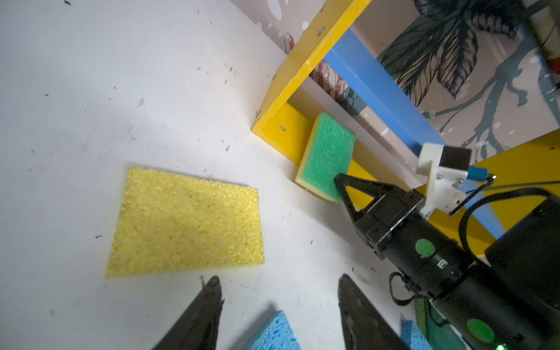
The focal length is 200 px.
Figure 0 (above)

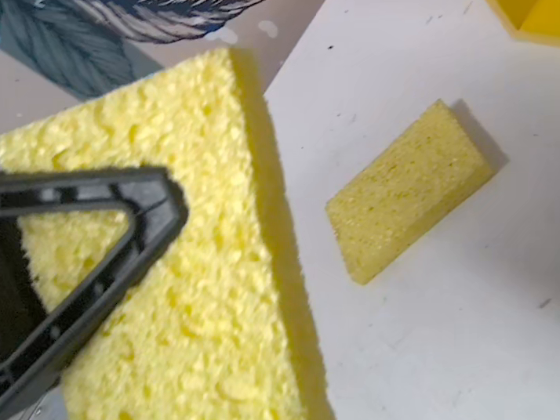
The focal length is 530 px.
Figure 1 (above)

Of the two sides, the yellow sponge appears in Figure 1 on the right.
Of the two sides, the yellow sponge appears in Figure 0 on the left.
